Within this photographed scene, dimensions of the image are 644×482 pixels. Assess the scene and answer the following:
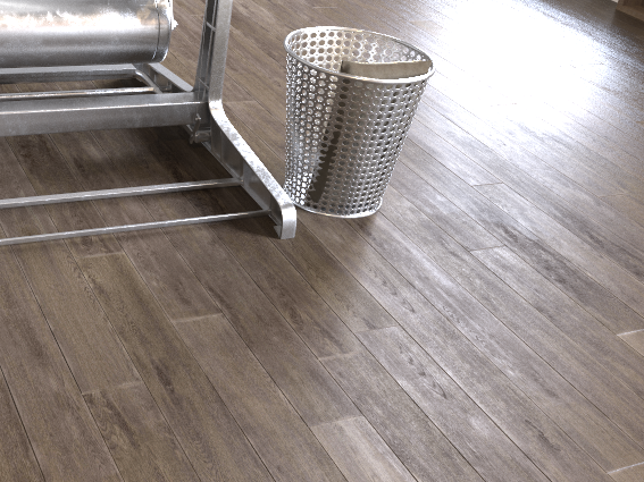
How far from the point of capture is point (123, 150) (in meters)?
2.49

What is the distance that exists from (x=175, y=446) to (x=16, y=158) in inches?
41.2

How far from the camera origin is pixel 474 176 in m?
2.71

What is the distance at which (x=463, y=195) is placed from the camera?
8.50ft

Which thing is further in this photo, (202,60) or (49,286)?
(202,60)

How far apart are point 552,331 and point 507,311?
0.33 feet

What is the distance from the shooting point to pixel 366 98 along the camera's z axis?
7.12 feet

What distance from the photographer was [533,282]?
2.26 m

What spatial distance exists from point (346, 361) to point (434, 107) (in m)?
1.42

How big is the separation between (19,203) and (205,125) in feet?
2.01

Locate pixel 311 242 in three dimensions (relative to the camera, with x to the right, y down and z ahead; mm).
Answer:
(-23, 2, 2248)

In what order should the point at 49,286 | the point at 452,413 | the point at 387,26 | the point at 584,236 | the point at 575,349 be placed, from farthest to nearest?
the point at 387,26 > the point at 584,236 > the point at 575,349 > the point at 49,286 > the point at 452,413

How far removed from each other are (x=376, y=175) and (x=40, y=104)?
808mm

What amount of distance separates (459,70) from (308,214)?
4.36 feet

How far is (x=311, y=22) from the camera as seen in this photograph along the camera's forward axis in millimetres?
3688

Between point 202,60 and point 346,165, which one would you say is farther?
point 202,60

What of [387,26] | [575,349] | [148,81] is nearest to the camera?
[575,349]

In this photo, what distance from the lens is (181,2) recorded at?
364 cm

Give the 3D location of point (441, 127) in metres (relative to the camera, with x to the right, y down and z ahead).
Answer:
(0.35, -0.34, 2.98)

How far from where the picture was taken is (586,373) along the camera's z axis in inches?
78.2

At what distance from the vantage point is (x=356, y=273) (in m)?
2.16

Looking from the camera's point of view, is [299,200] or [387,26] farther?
[387,26]

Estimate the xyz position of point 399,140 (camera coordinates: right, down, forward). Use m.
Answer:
(0.18, -0.23, 2.32)
